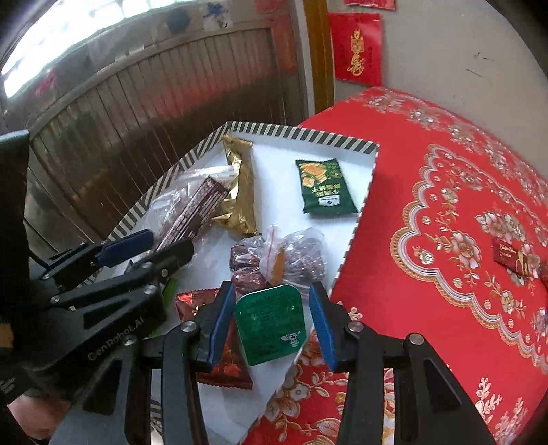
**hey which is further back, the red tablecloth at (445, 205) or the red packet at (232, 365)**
the red tablecloth

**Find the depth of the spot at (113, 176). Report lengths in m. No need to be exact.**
approximately 0.31 m

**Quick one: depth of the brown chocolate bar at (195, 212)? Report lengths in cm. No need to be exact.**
approximately 17 cm

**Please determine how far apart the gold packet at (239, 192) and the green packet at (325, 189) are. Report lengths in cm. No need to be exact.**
approximately 9 cm

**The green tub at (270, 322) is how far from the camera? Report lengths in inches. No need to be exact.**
approximately 4 in

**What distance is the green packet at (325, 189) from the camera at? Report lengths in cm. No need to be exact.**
approximately 21 cm

